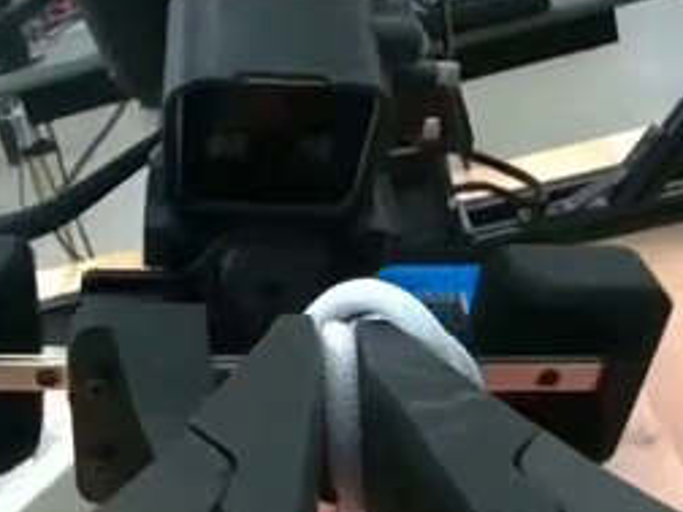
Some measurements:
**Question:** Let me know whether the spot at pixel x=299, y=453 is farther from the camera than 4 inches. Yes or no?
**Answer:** No.

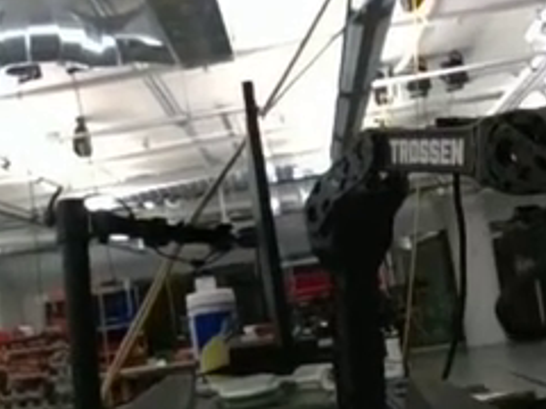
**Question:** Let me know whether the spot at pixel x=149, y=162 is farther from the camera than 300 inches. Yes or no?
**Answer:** No.

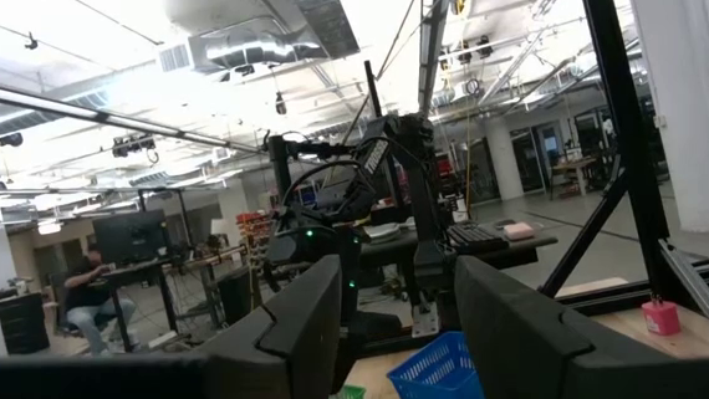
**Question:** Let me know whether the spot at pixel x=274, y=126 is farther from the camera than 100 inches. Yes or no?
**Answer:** Yes.

